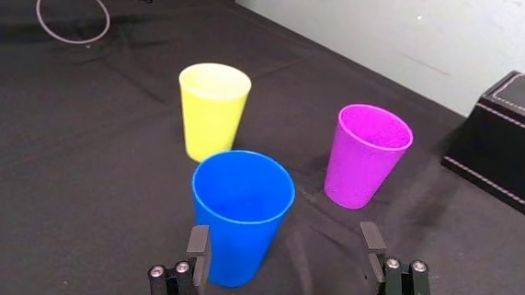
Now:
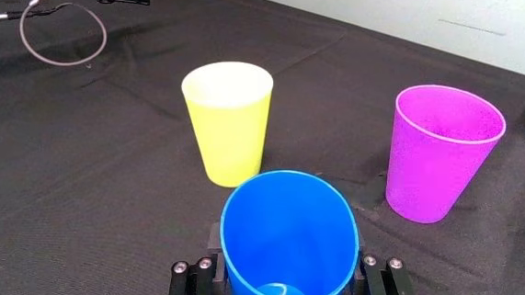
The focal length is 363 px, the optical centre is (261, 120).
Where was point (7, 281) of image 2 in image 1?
[21, 209]
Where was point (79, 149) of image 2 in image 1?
[79, 116]
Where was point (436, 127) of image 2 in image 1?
[364, 135]
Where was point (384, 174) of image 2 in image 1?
[325, 169]
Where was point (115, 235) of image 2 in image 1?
[109, 187]
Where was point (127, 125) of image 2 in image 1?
[121, 102]
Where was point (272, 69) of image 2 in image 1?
[250, 74]
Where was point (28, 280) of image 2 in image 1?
[38, 210]
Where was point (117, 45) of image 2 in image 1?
[114, 30]
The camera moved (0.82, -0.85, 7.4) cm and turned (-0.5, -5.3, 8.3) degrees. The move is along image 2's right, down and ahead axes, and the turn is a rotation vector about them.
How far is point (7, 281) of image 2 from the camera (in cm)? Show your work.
In image 1: (21, 209)
Lens distortion: small
Corrected for the turn = (21, 209) rotated by (0.5, 5.3, -8.3) degrees = (81, 231)
Disparity in x = 81 - 7 = 74 px
Pixels from centre = 81 - 261 = -180 px
Depth = (focal length * move right - pixels from centre * move ahead) / disparity = (363 * 0.82 - (-180) * 7.4) / 74 = (297.66 - (-1332)) / 74 = 1629.66 / 74 = 22.0 cm
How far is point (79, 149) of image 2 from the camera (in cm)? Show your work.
In image 1: (79, 116)
Lens distortion: small
Corrected for the turn = (79, 116) rotated by (0.5, 5.3, -8.3) degrees = (120, 136)
Disparity in x = 120 - 79 = 41 px
Pixels from centre = 120 - 261 = -141 px
Depth = (focal length * move right - pixels from centre * move ahead) / disparity = (363 * 0.82 - (-141) * 7.4) / 41 = (297.66 - (-1043.4)) / 41 = 1341.06 / 41 = 32.7 cm
